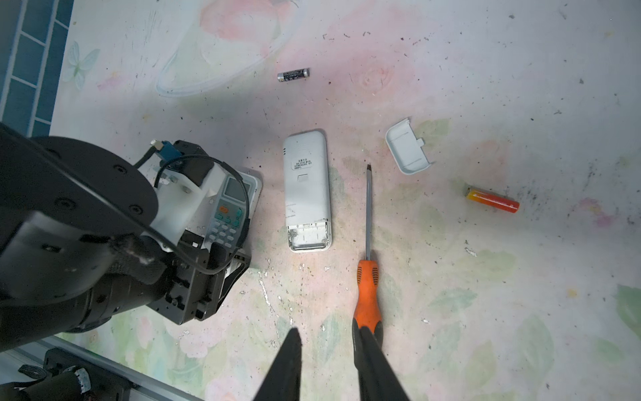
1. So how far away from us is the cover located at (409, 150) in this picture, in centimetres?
25.0 cm
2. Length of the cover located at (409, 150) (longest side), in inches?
2.3 in
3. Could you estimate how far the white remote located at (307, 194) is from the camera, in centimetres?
26.5 cm
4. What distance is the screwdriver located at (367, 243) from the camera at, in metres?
0.253 m
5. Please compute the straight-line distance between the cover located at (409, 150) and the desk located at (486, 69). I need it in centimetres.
10.8 cm
